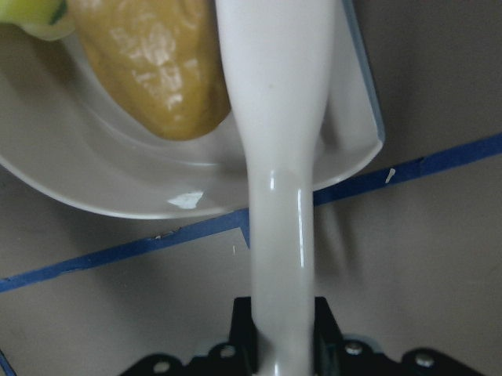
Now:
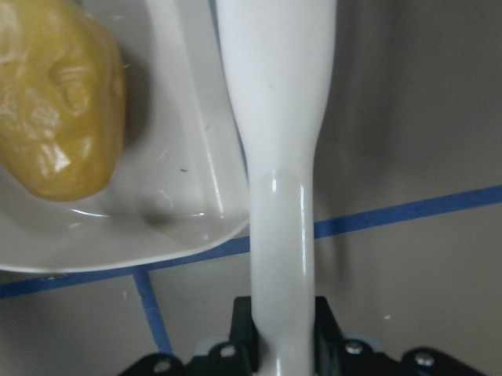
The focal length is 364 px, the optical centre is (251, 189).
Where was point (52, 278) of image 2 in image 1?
[159, 237]
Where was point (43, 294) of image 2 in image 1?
[151, 253]
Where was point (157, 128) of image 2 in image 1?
hidden
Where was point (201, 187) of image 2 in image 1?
hidden
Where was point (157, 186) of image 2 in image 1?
hidden
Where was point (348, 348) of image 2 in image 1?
on the gripper
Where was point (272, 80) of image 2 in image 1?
moved
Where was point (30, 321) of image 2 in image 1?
[139, 282]
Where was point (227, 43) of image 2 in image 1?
moved
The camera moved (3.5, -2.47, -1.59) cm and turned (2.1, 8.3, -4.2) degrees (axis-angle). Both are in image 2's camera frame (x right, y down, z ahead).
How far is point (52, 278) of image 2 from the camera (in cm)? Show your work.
Same point in image 1: (159, 237)
Lens distortion: small
Without the rotation = (159, 237) rotated by (-2.1, -8.3, 4.2) degrees = (96, 244)
Shift in x = 96 - 52 = 44 px
Pixels from centre = 96 - 251 = -155 px
Depth = (focal length × move right - pixels from centre × move ahead) / shift = (364 × 3.5 - (-155) × (-1.59)) / 44 = (1274 - 246.45) / 44 = 1027.55 / 44 = 23.4 cm
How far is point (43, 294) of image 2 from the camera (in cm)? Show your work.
Same point in image 1: (151, 253)
Lens distortion: small
Without the rotation = (151, 253) rotated by (-2.1, -8.3, 4.2) degrees = (85, 261)
Shift in x = 85 - 43 = 42 px
Pixels from centre = 85 - 251 = -166 px
Depth = (focal length × move right - pixels from centre × move ahead) / shift = (364 × 3.5 - (-166) × (-1.59)) / 42 = (1274 - 263.94) / 42 = 1010.06 / 42 = 24.0 cm
